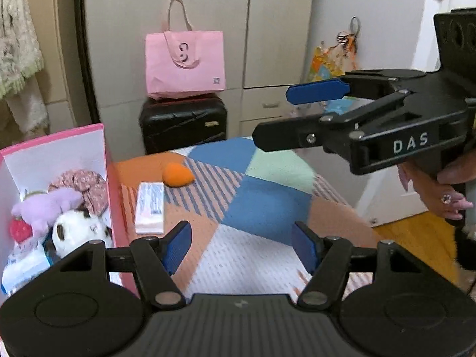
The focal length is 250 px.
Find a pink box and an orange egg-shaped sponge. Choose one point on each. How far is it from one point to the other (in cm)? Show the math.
Pink box: pixel (29, 165), depth ≈ 30.6 cm
Orange egg-shaped sponge: pixel (176, 174), depth ≈ 38.9 cm
Offset in the image plane ≈ 24.9 cm
Depth offset = 38.9 - 30.6 = 8.3 cm
Distance = √(offset in the image plane² + depth offset²) = √(24.9² + 8.3²) = 26.2 cm
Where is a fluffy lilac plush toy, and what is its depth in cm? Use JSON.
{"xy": [39, 211], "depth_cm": 24.1}
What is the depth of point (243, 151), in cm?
50.2
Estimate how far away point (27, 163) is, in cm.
30.2
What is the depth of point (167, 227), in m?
0.337
